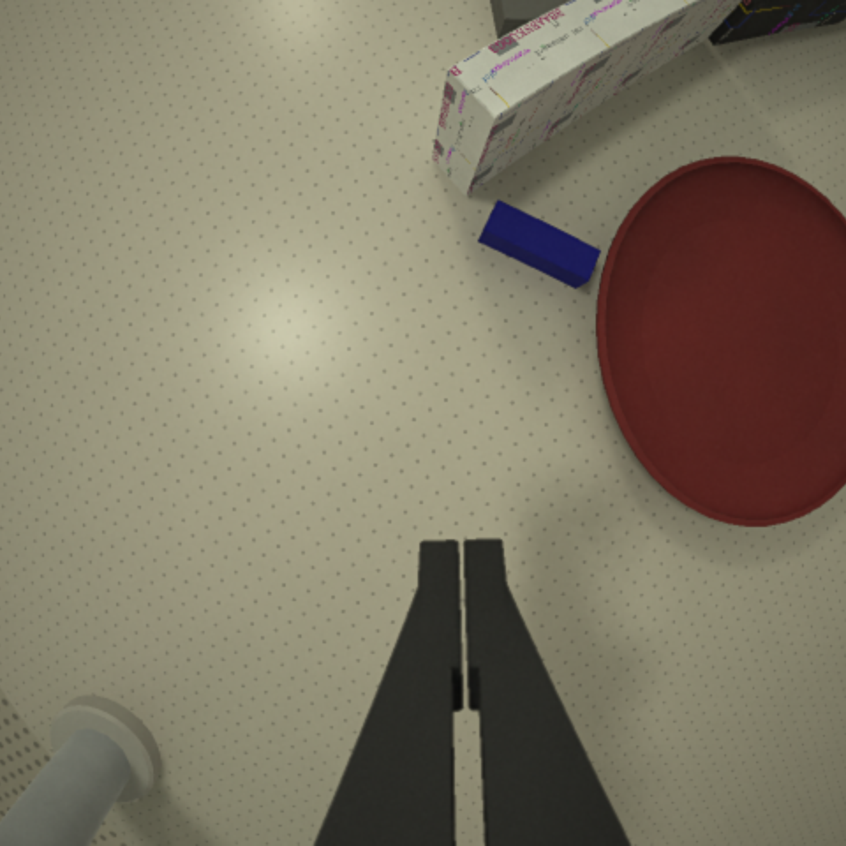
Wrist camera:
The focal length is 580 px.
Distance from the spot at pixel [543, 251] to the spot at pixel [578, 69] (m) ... 0.112
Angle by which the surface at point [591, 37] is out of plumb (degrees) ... 90
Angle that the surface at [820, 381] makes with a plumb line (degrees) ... 90
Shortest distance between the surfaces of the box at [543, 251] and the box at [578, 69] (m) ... 0.018
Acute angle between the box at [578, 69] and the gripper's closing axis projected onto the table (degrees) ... 38
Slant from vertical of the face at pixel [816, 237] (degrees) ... 67
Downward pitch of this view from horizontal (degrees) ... 86
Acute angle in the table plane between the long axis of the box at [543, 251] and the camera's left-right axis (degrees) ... 24
